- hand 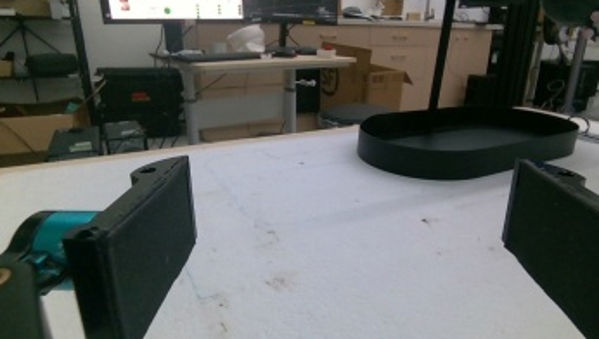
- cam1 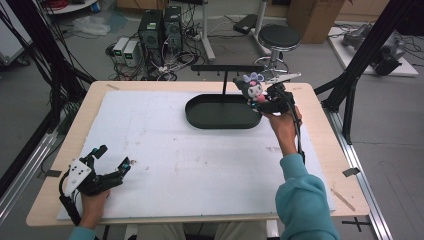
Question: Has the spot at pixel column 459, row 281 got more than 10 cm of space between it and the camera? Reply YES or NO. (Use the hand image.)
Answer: YES.

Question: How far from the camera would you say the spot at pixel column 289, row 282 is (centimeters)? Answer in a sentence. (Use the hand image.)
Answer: By my estimate, the spot at pixel column 289, row 282 is 23 cm from the camera.

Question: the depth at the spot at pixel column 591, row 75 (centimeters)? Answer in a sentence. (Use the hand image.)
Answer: The camera depth at the spot at pixel column 591, row 75 is 284 cm.

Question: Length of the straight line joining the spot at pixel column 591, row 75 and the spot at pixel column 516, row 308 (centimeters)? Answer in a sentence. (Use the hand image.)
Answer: The segment joining the spot at pixel column 591, row 75 and the spot at pixel column 516, row 308 has a length of 351 cm.

